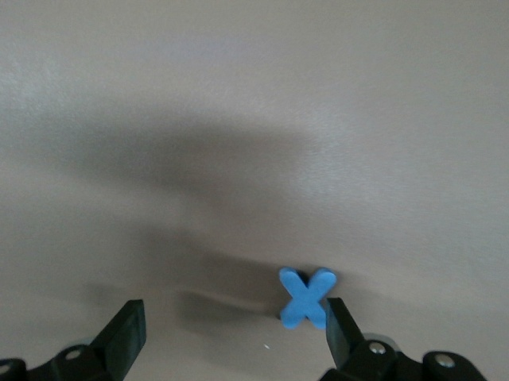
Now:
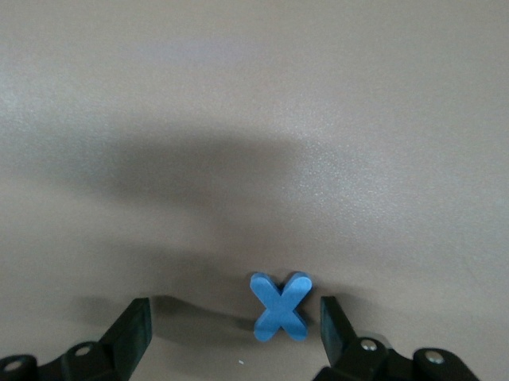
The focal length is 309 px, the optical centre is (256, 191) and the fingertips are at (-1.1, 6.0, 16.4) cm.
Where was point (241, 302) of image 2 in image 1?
[270, 293]
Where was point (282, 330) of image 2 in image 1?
[307, 319]
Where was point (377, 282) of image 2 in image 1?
[392, 279]
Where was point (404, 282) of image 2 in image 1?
[416, 280]
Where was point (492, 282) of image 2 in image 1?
[495, 283]
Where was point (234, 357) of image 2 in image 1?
[259, 342]
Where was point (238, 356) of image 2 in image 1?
[264, 341]
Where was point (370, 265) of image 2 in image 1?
[387, 263]
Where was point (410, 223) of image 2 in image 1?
[425, 227]
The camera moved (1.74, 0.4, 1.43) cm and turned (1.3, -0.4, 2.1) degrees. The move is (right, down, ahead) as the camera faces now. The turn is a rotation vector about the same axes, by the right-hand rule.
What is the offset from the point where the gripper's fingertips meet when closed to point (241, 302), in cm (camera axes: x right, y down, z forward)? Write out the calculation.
Match in image 1: (270, 293)
Lens distortion: small
Without the rotation = (270, 293) rotated by (-1.3, 0.4, -2.1) degrees = (276, 300)
Shift in x = 276 - 241 = 35 px
Pixels from centre = 276 - 256 = 20 px
Depth = (focal length * move right - pixels from centre * move ahead) / shift = (309 * 1.74 - 20 * 1.43) / 35 = (537.66 - 28.6) / 35 = 509.06 / 35 = 14.5 cm
Right of the camera = (x - centre x) * depth / focal length = (241 - 256) * 14.5 / 309 = -0.7 cm
Down from the camera = (y - centre y) * depth / focal length = (302 - 191) * 14.5 / 309 = 5.2 cm
Offset = (right, down, depth) - fingertips = (-0.7, 5.2, 14.5) - (-1.1, 6.0, 16.4) = (0.4, -0.8, -1.9) cm
Between the fingers? yes
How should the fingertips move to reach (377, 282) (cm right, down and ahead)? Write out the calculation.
Match in image 1: (392, 279)
Lens distortion: small
Without the rotation = (392, 279) rotated by (-1.3, 0.4, -2.1) degrees = (399, 282)
Shift in x = 399 - 377 = 22 px
Pixels from centre = 399 - 256 = 143 px
Depth = (focal length * move right - pixels from centre * move ahead) / shift = (309 * 1.74 - 143 * 1.43) / 22 = (537.66 - 204.49) / 22 = 333.17 / 22 = 15.1 cm
Right of the camera = (x - centre x) * depth / focal length = (377 - 256) * 15.1 / 309 = 5.9 cm
Down from the camera = (y - centre y) * depth / focal length = (282 - 191) * 15.1 / 309 = 4.4 cm
Offset = (right, down, depth) - fingertips = (5.9, 4.4, 15.1) - (-1.1, 6.0, 16.4) = (7.0, -1.6, -1.3) cm
Between the fingers? no
